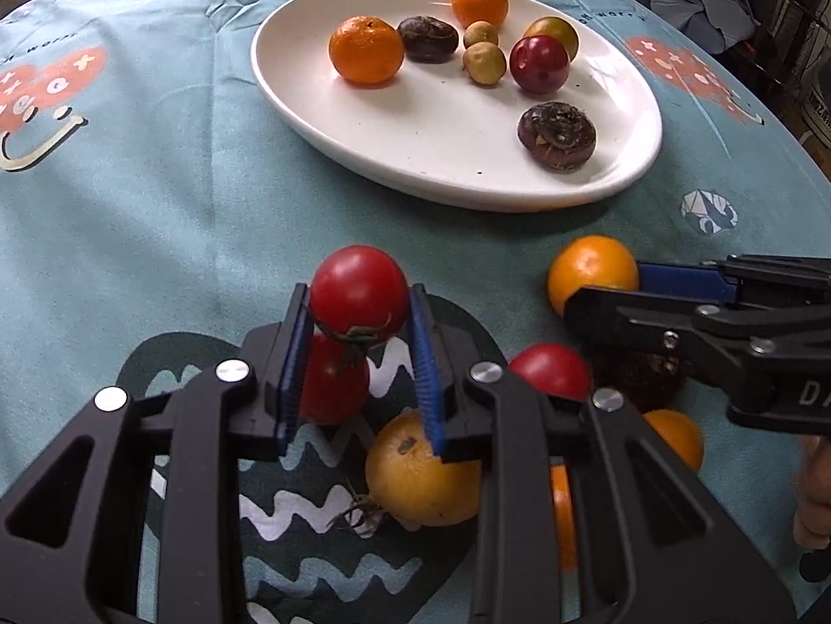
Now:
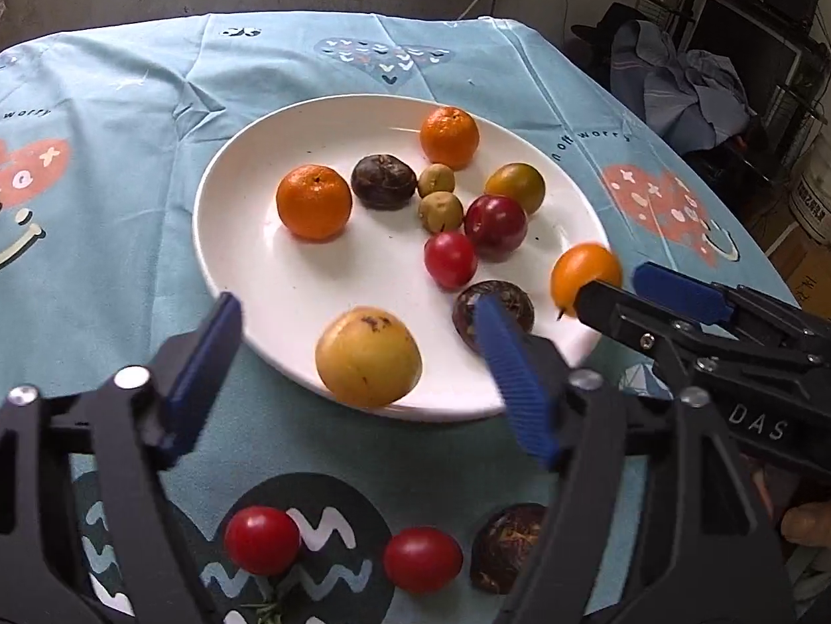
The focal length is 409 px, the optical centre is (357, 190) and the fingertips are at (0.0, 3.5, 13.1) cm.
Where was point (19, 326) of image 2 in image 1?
[63, 207]
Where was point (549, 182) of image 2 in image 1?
[581, 37]
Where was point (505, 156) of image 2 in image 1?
[535, 17]
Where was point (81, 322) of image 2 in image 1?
[134, 188]
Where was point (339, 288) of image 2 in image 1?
[403, 121]
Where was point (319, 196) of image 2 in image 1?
[374, 38]
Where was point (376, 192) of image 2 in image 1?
[423, 44]
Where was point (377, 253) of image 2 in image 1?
[433, 94]
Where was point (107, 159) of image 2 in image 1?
[146, 53]
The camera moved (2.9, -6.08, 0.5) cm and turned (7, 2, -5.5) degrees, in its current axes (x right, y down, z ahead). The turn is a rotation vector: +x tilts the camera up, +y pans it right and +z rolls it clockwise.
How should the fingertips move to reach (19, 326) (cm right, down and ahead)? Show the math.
Match in image 1: (63, 207)
Lens distortion: too large to triangulate
Estimated depth ≈ 15.7 cm
Right of the camera ≈ -18.6 cm
Down from the camera ≈ 7.4 cm
From the fingertips = (right, down, depth) − fingertips = (-18.6, 7.4, 15.7) − (0.0, 3.5, 13.1) = (-18.6, 3.9, 2.6) cm
Between the fingers? no
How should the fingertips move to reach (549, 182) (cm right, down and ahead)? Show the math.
Match in image 1: (581, 37)
Lens distortion: too large to triangulate
Estimated depth ≈ 28.2 cm
Right of the camera ≈ 14.4 cm
Down from the camera ≈ -0.6 cm
From the fingertips = (right, down, depth) − fingertips = (14.4, -0.6, 28.2) − (0.0, 3.5, 13.1) = (14.4, -4.1, 15.1) cm
Between the fingers? no
